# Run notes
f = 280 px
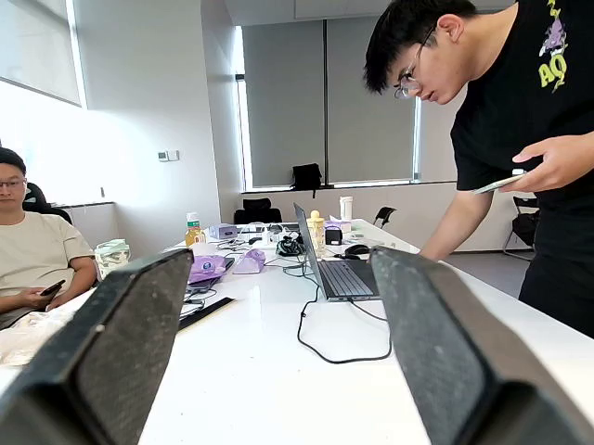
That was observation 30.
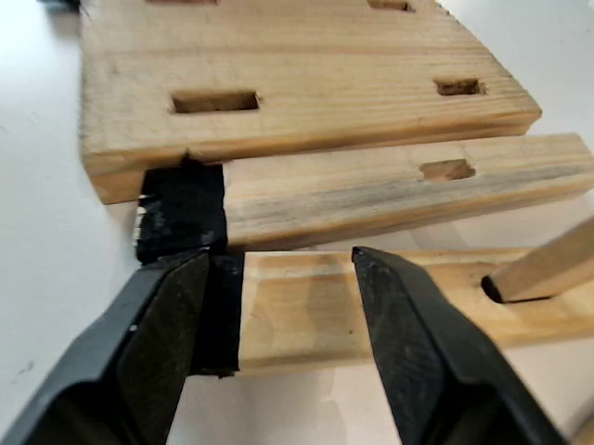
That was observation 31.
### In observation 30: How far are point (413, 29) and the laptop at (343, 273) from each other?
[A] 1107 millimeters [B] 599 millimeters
[B] 599 millimeters

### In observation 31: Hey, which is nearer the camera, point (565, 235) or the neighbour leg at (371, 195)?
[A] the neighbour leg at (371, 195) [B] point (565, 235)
[B] point (565, 235)

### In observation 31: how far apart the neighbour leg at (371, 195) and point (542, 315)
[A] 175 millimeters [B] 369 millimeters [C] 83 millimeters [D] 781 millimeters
[C] 83 millimeters

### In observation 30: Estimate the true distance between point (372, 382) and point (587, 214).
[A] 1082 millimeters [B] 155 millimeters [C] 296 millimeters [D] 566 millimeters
[D] 566 millimeters

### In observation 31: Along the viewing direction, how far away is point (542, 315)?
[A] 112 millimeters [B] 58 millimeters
[A] 112 millimeters

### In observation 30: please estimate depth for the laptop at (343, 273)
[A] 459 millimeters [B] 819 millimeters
[B] 819 millimeters

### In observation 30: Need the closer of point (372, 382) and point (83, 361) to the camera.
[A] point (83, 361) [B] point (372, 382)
[A] point (83, 361)

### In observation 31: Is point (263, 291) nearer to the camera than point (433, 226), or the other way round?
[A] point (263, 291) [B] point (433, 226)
[A] point (263, 291)

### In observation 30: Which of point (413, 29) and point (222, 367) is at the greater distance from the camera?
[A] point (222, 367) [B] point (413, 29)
[B] point (413, 29)

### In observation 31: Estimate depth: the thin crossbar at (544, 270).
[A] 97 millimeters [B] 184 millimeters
[A] 97 millimeters

